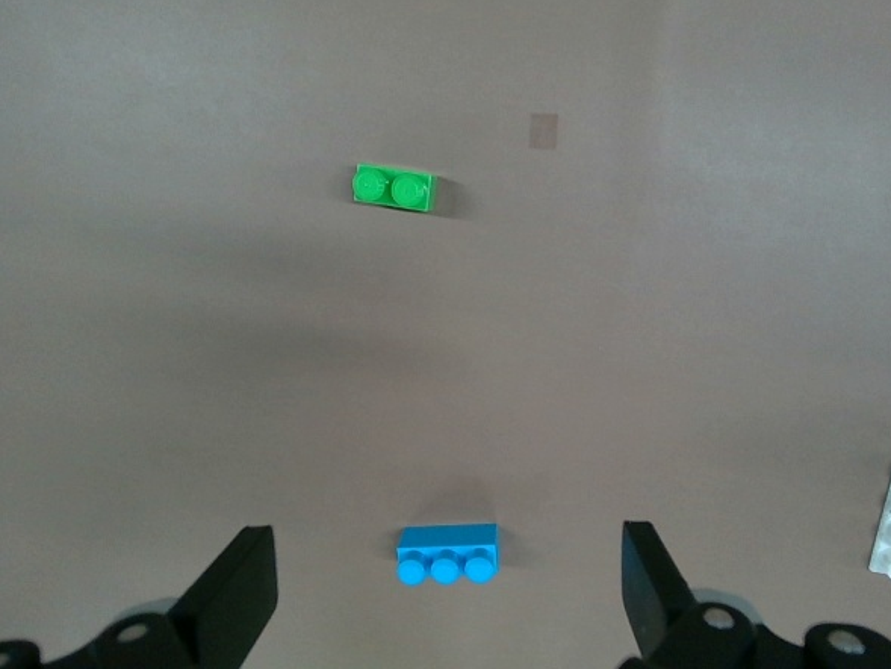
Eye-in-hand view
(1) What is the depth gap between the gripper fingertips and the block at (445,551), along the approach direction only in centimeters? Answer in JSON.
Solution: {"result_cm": 37.1}
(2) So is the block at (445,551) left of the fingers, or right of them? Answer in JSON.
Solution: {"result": "left"}
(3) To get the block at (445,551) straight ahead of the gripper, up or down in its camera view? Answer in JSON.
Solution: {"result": "down"}
